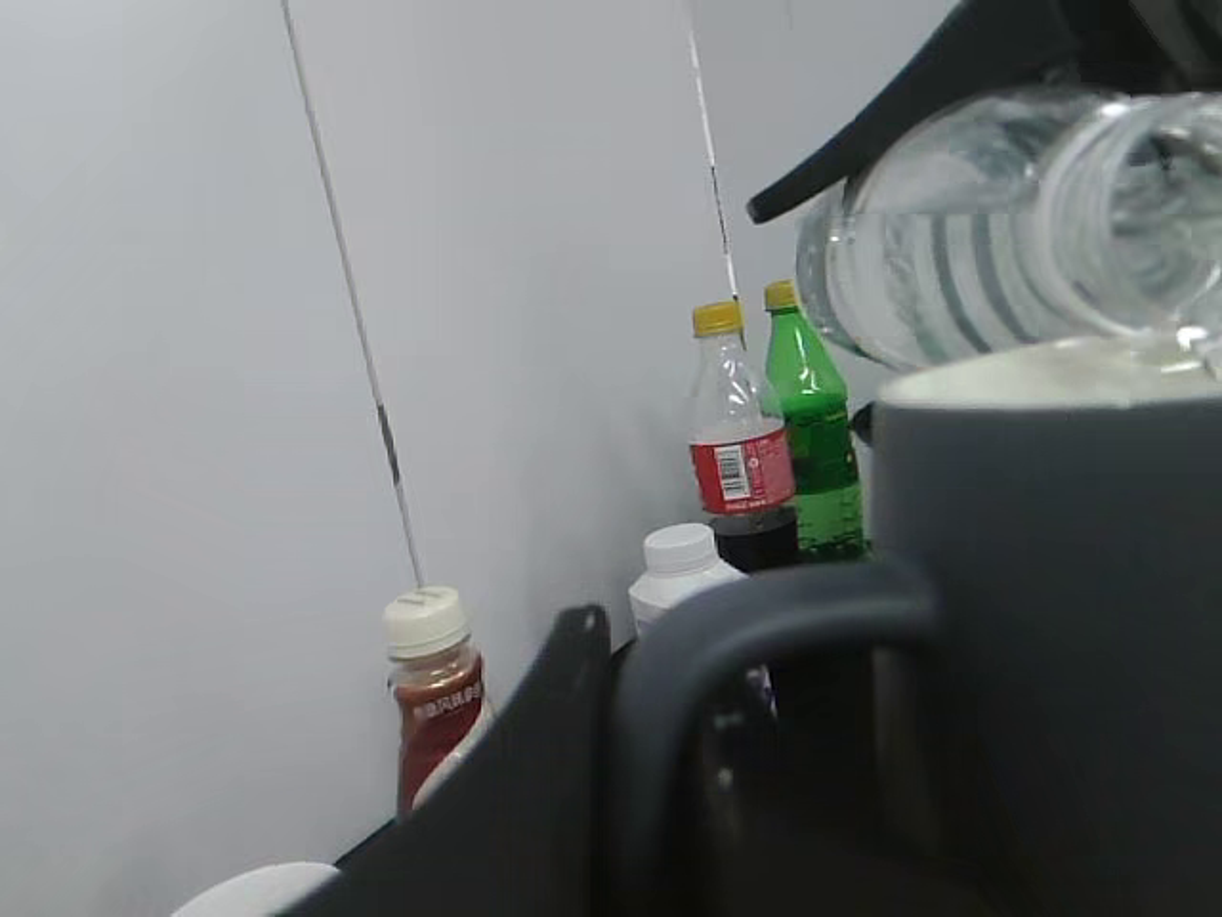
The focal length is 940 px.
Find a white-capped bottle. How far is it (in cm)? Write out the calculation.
Position in the image: (678, 575)
Edge pixels: (629, 592), (715, 545)
Apparent span = √((715 − 629)² + (592 − 545)²) = 98 px
True span ≈ 5.4 cm
Distance from the camera = focal length × true span ÷ apparent span = 940 × 5.4 ÷ 98 = 51.8 cm
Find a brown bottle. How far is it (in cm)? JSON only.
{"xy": [434, 690], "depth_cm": 35.5}
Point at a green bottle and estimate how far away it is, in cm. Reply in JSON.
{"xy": [812, 423], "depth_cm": 64.1}
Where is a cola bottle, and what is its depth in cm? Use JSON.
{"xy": [743, 461], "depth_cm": 57.4}
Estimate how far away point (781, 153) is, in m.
0.837
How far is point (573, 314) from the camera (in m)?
0.681
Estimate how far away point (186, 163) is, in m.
0.466
